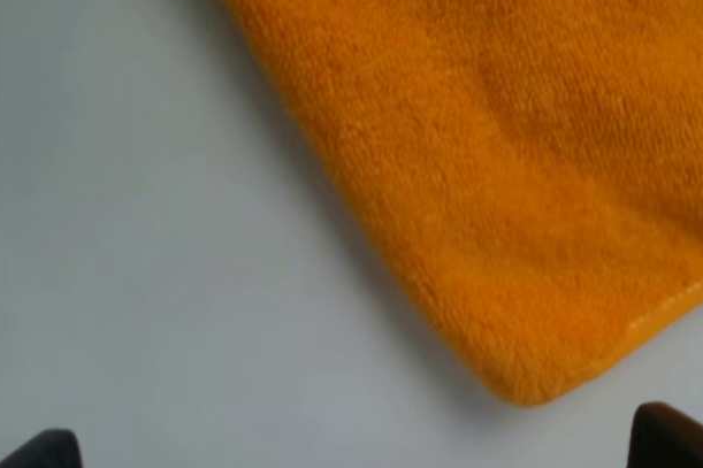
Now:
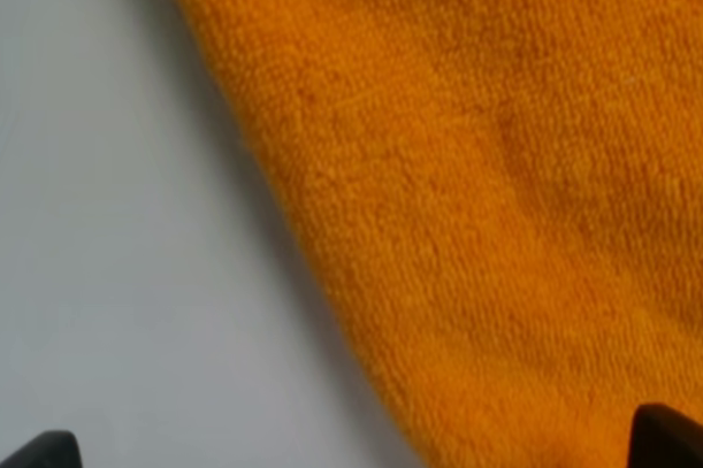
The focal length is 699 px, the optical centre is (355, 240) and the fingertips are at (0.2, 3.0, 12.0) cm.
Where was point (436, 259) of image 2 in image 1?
[445, 184]
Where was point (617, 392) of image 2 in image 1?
[597, 273]
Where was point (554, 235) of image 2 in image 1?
[531, 154]
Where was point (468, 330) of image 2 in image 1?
[476, 238]
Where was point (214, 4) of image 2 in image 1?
[259, 2]
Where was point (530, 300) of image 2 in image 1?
[521, 208]
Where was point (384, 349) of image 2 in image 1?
[414, 261]
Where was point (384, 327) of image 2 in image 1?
[412, 242]
